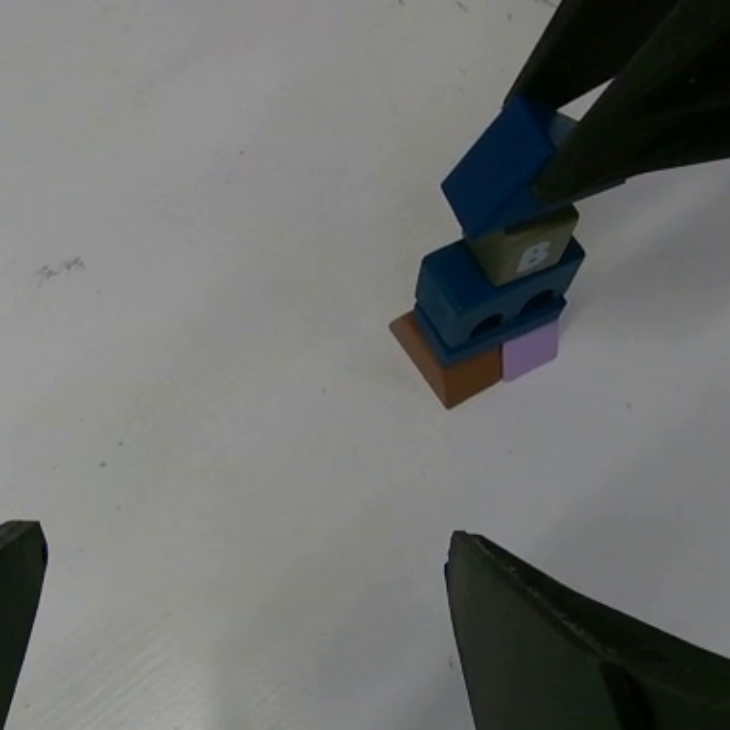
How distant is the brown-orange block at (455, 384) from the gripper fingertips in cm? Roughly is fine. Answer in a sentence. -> The straight-line distance between the gripper tips and the brown-orange block at (455, 384) is 22 centimeters.
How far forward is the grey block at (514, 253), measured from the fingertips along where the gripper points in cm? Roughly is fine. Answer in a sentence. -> In the pointing direction, the distance still to close between the jaws and the grey block at (514, 253) is 15 centimeters.
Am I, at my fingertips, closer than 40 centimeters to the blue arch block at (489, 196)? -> yes
